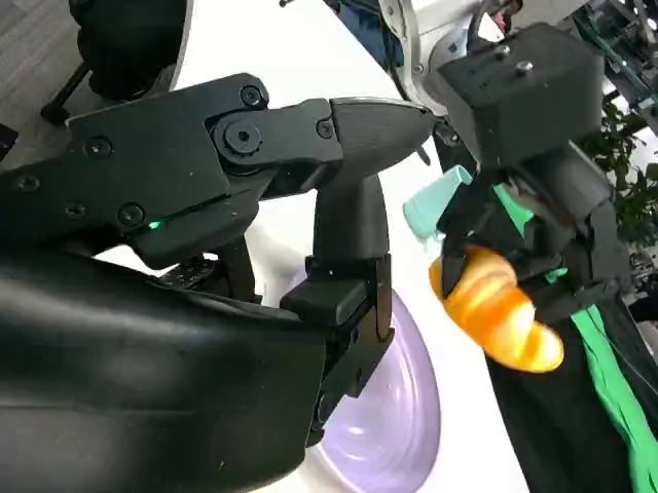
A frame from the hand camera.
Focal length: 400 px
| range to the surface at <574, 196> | 184 millimeters |
